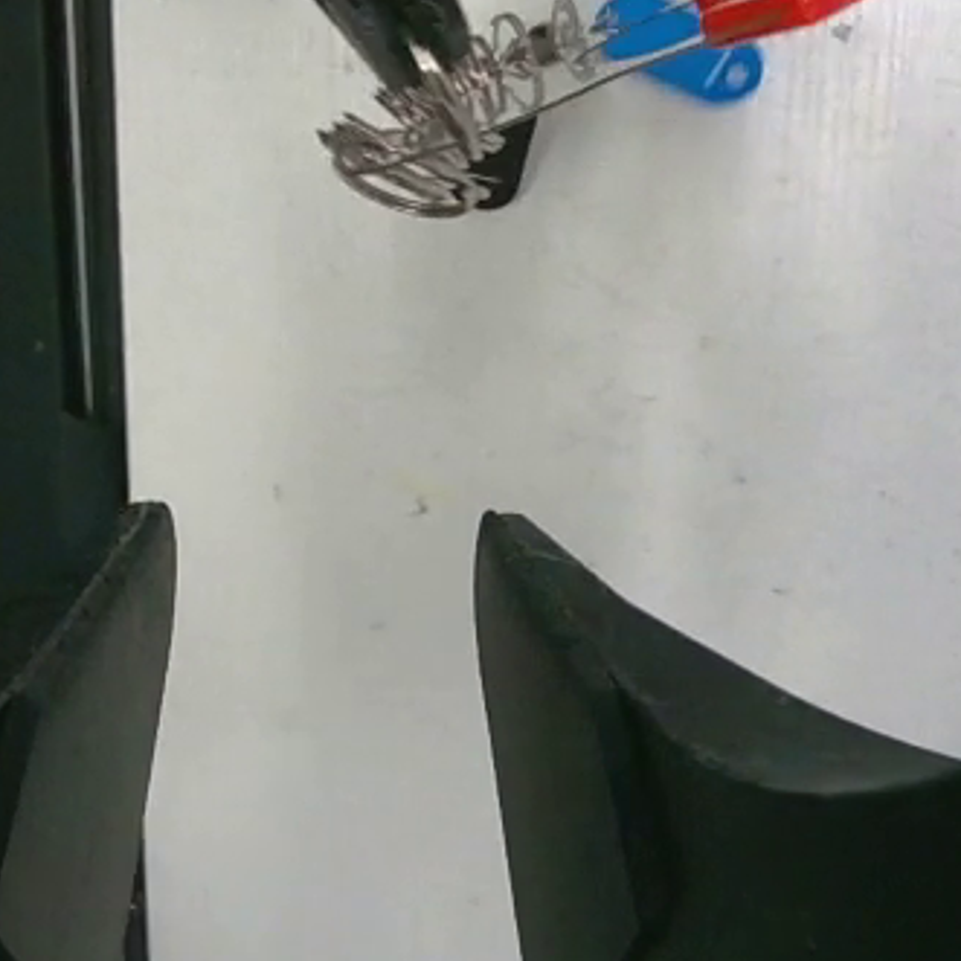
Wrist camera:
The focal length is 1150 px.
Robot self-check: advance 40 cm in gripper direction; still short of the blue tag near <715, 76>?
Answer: No
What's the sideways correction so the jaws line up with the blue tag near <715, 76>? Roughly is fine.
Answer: 11 cm to the right
